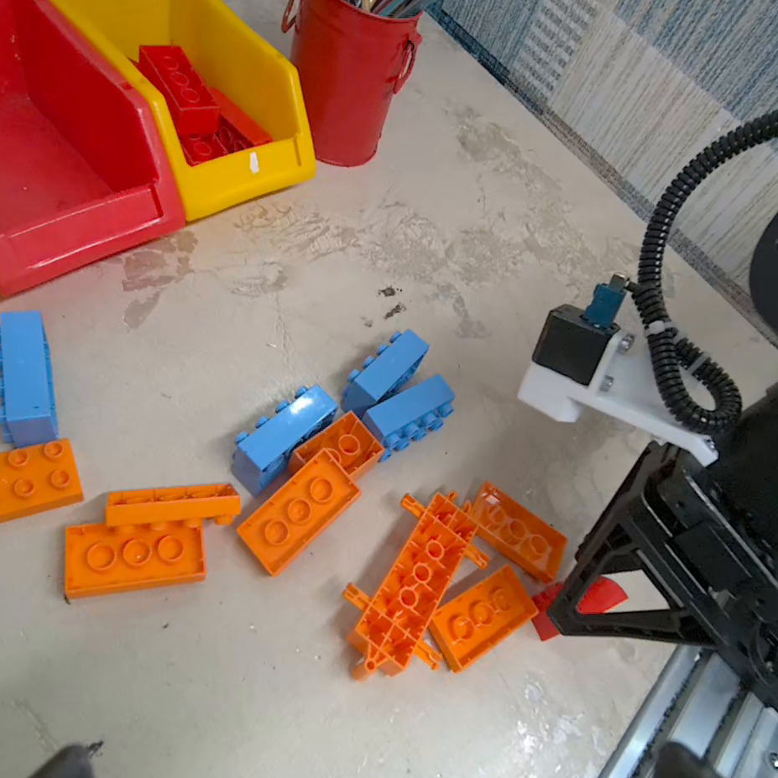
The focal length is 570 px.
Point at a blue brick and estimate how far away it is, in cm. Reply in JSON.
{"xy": [24, 387], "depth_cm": 28.2}
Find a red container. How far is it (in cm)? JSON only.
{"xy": [35, 128], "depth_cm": 40.4}
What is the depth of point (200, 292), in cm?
38.5
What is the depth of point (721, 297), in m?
0.598
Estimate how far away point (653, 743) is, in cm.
33.5
